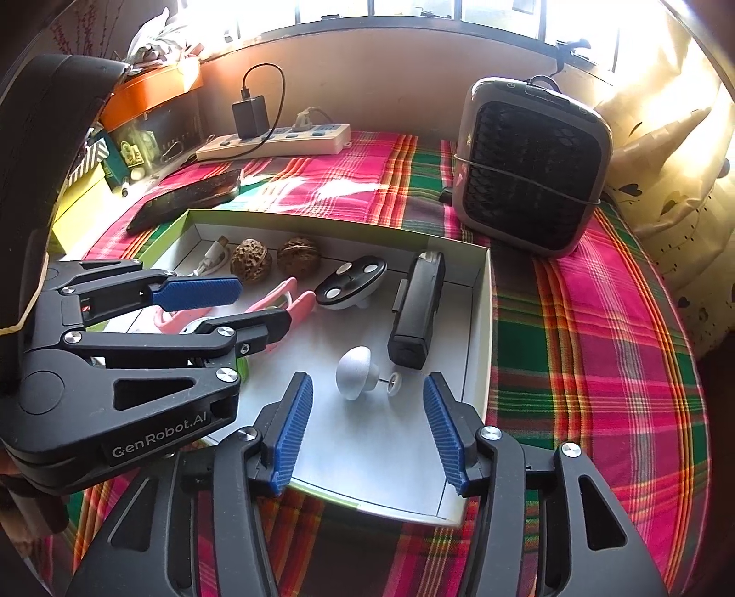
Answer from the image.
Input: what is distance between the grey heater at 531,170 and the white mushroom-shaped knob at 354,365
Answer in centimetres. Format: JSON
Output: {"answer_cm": 17.2}
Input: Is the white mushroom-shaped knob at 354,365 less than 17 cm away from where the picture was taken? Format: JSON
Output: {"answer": true}
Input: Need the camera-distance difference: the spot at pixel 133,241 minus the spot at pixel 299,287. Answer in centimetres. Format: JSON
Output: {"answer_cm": 6.0}
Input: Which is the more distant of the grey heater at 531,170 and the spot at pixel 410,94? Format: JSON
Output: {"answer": "spot at pixel 410,94"}
